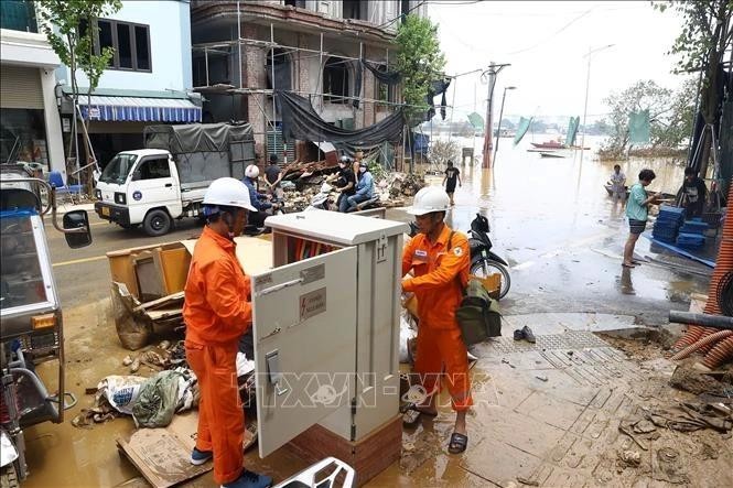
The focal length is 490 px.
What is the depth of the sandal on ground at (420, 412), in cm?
381.0
